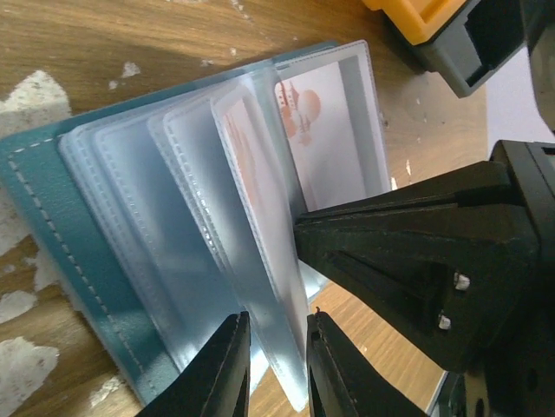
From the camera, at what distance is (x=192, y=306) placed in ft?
0.34

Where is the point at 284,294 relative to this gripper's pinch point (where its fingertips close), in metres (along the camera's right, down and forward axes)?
(0.002, -0.008, 0.015)

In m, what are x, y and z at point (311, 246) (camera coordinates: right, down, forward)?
(0.014, 0.013, 0.133)

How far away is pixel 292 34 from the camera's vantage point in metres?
0.15

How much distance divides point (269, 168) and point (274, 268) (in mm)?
38

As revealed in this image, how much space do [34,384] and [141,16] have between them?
0.325ft

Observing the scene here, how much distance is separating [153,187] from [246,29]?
0.249 ft

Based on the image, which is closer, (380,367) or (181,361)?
(181,361)

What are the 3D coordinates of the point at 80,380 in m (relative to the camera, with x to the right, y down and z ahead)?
(-0.049, 0.042, 0.085)

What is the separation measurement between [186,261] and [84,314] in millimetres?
29

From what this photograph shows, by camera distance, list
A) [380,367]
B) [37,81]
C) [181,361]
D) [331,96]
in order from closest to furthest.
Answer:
[37,81]
[181,361]
[331,96]
[380,367]

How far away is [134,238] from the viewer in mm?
89

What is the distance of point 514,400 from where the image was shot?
0.320ft

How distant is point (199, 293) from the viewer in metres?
0.10

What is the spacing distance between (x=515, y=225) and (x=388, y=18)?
196mm

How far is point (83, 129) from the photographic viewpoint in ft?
0.26

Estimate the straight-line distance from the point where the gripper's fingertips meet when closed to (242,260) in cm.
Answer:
2.3

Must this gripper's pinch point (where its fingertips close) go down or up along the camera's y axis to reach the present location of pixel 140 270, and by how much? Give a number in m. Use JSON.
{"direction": "up", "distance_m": 0.019}

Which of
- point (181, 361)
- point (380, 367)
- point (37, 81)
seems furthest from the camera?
point (380, 367)

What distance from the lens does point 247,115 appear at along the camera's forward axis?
0.379ft

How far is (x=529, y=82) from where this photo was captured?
53.0cm

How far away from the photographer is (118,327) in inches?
3.47

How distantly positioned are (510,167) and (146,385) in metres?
0.13

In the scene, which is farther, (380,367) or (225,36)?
(380,367)

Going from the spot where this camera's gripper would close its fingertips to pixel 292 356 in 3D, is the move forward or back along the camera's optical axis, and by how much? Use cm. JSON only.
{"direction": "forward", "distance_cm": 2.0}

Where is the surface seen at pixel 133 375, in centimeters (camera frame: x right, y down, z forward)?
(-3.9, 4.5, 9.2)

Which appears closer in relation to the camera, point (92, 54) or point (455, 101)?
point (92, 54)
